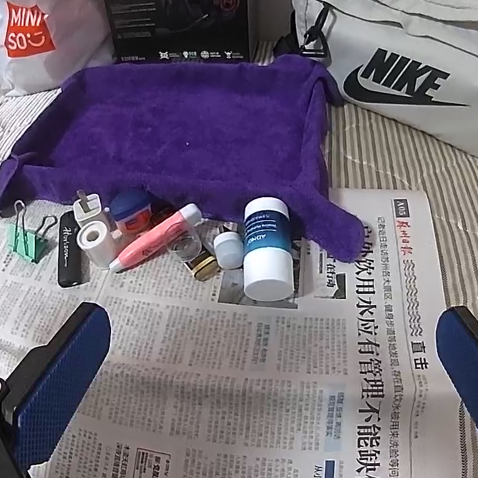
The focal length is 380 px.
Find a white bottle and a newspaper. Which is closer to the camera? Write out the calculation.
White bottle: at (267, 215), depth ~ 29.3 cm
Newspaper: at (239, 438), depth ~ 20.8 cm
Depths: 20.8 < 29.3
Closer to the camera: newspaper
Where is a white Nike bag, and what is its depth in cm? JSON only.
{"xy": [440, 43], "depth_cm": 34.5}
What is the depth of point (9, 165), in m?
0.335
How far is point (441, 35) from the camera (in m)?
0.344
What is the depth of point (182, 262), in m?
0.305
